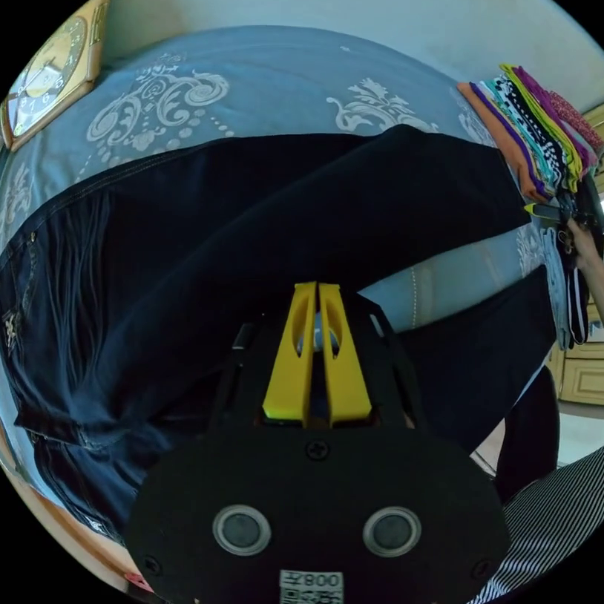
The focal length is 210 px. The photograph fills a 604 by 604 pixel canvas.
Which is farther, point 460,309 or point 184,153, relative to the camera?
point 460,309

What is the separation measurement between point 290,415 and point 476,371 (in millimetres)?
307

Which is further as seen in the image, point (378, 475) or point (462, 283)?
point (462, 283)

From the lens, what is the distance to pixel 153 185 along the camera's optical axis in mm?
156

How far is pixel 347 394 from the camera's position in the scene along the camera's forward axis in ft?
0.220

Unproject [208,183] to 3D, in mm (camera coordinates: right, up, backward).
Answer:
(-91, 111, -169)

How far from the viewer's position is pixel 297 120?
0.205 metres

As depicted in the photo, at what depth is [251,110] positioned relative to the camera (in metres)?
0.194

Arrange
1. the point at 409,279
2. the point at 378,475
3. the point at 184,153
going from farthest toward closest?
the point at 409,279 > the point at 184,153 > the point at 378,475

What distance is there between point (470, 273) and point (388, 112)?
295 millimetres

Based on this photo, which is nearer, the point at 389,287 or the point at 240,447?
the point at 240,447

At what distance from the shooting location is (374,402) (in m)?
0.064

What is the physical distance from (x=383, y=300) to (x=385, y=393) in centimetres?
15.9

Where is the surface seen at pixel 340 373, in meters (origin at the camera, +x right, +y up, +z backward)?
(0.014, -0.026, -0.074)

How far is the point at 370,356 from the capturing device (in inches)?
3.10

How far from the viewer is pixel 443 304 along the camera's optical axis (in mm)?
227

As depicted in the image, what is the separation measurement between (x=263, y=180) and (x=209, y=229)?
0.230 ft

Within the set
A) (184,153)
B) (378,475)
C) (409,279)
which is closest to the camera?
(378,475)

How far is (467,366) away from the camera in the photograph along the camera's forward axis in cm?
22.3

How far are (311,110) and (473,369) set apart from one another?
429 millimetres

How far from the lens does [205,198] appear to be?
168 mm

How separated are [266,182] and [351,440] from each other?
0.682 feet

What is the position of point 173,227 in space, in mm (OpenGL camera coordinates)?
(-118, 66, -162)
